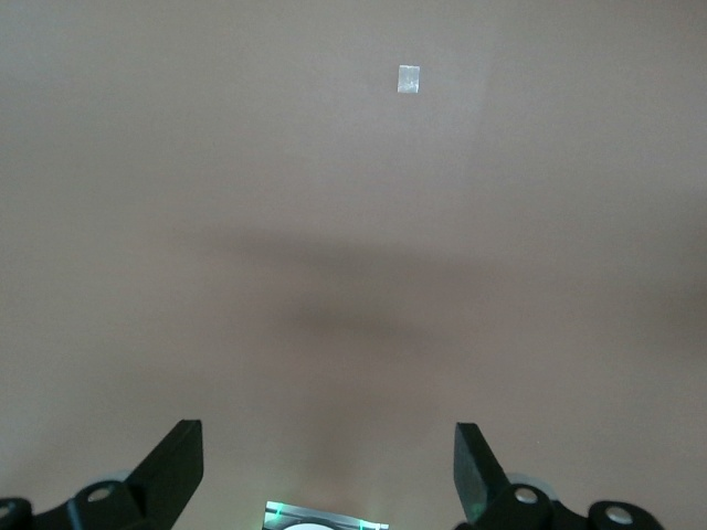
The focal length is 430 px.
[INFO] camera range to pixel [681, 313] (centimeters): 54.9
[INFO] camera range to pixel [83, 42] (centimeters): 51.5
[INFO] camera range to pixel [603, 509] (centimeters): 9.7
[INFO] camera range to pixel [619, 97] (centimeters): 49.2
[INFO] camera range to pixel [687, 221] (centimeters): 52.1
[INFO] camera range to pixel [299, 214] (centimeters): 54.9
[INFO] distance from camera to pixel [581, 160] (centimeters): 51.2
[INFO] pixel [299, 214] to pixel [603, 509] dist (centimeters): 48.6
